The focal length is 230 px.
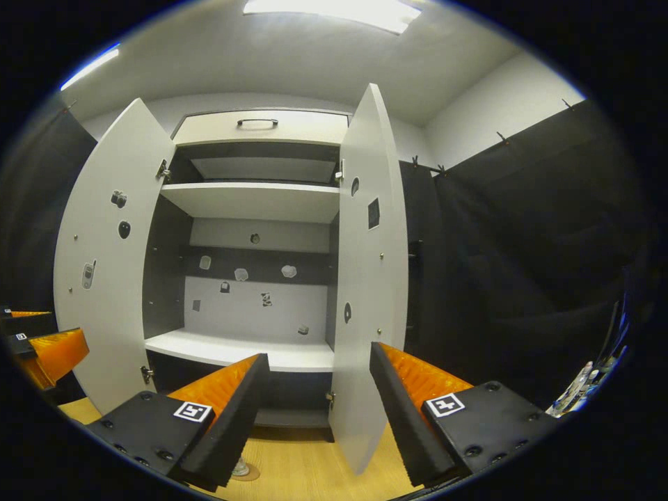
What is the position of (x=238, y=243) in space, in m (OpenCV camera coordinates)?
(-0.363, -0.033, 0.787)

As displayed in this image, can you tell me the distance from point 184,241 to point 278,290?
1.362 ft

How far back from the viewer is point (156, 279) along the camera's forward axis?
18.62 inches

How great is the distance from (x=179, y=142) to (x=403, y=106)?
8.697ft

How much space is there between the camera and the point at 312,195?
0.604 metres

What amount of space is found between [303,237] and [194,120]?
670 mm

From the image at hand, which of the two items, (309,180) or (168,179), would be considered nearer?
(168,179)

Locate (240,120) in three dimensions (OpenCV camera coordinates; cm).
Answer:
(-28.3, -47.5, 54.2)

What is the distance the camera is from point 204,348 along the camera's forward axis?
465 mm

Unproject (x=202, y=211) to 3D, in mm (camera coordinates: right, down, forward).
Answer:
(-461, -163, 675)

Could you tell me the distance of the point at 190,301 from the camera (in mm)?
686

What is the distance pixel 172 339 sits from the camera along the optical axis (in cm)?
46.6

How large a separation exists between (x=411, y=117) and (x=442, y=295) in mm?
2526

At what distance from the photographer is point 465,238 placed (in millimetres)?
1135

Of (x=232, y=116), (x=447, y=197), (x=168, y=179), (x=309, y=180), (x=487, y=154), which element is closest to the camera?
(x=168, y=179)

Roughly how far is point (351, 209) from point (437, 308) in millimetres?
963

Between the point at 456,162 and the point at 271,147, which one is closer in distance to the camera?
the point at 271,147

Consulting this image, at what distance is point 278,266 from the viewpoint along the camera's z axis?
2.662ft

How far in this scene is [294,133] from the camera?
0.581 metres

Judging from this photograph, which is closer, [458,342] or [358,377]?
[358,377]

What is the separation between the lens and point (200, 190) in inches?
20.08

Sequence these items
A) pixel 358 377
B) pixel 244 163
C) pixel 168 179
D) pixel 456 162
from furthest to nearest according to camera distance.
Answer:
pixel 456 162, pixel 244 163, pixel 168 179, pixel 358 377

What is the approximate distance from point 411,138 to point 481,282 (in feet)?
6.917
